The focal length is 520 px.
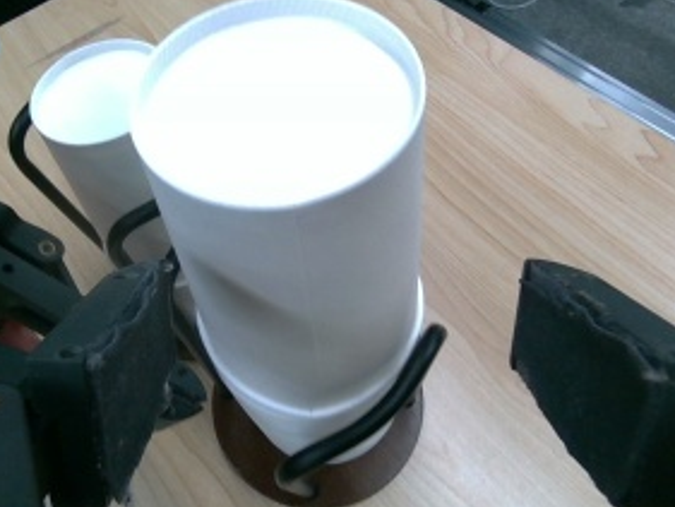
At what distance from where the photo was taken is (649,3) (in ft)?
4.575

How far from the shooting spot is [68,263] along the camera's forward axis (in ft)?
1.060

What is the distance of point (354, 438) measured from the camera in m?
0.145

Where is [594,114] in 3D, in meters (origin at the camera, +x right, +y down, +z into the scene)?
(0.173, -0.094, 0.367)

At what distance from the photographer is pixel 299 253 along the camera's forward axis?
4.30 inches

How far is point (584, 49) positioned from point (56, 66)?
1.398 meters

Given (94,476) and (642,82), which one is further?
(642,82)

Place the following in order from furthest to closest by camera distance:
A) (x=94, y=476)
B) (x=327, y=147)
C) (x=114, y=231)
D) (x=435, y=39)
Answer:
(x=435, y=39)
(x=114, y=231)
(x=327, y=147)
(x=94, y=476)

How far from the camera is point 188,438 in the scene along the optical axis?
0.876 ft

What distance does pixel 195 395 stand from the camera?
0.570 ft

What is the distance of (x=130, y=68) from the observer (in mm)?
200

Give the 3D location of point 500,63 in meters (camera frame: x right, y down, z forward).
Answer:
(0.119, -0.140, 0.395)

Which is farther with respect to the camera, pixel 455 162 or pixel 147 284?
pixel 455 162

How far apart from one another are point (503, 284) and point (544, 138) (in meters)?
0.116

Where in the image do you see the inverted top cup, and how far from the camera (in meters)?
[291,205], 0.099 meters

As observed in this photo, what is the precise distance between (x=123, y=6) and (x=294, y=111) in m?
0.429

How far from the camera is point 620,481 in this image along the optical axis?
73mm

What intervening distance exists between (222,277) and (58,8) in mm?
465
